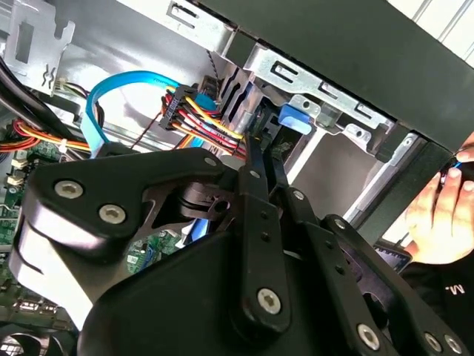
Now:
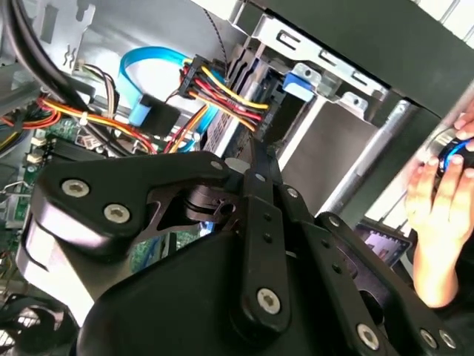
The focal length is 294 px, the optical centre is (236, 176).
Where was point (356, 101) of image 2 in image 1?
[359, 133]
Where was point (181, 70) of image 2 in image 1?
[163, 98]
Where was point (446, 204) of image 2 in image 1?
[447, 218]
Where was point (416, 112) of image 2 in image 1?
[424, 146]
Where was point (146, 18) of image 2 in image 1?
[133, 31]
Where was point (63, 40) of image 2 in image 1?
[41, 59]
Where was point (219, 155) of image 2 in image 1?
hidden
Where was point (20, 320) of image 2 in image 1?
[3, 348]
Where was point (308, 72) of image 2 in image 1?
[306, 103]
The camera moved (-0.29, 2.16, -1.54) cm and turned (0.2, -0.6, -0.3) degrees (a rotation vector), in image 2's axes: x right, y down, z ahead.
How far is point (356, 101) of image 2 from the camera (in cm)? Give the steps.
Match in image 1: (359, 133)
Lens distortion: small
Without the rotation = (359, 133) rotated by (-0.2, 0.6, 0.3) degrees = (363, 135)
Shift in y = 135 - 101 = 34 px
Pixels from centre = 135 - 176 = -41 px
Depth = (focal length × move down - pixels from centre × move ahead) / shift = (294 × 2.16 - (-41) × (-1.54)) / 34 = (635.04 - 63.14) / 34 = 571.9 / 34 = 16.8 cm
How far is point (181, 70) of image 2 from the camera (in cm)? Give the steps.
Match in image 1: (163, 98)
Lens distortion: small
Without the rotation = (163, 98) rotated by (-0.2, 0.6, 0.3) degrees = (167, 99)
Shift in y = 99 - 70 = 29 px
Pixels from centre = 99 - 176 = -77 px
Depth = (focal length × move down - pixels from centre × move ahead) / shift = (294 × 2.16 - (-77) × (-1.54)) / 29 = (635.04 - 118.58) / 29 = 516.46 / 29 = 17.8 cm
